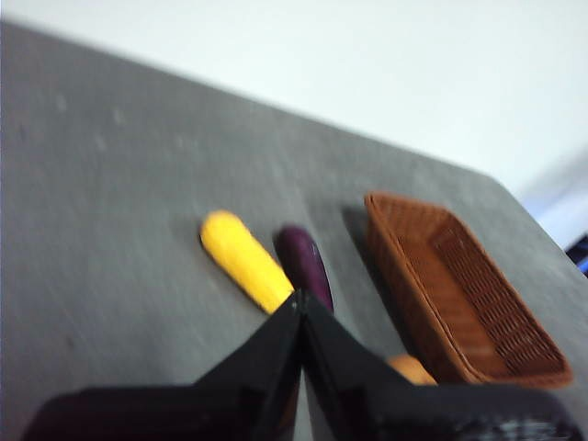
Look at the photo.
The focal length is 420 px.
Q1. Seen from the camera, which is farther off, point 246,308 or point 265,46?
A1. Point 265,46.

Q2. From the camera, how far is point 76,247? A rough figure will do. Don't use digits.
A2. Three hundred sixty-seven millimetres.

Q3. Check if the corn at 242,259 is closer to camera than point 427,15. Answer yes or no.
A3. Yes.

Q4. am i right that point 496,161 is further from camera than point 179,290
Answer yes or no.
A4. Yes.

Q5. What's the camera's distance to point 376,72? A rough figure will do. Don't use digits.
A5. Seven hundred ninety-six millimetres.

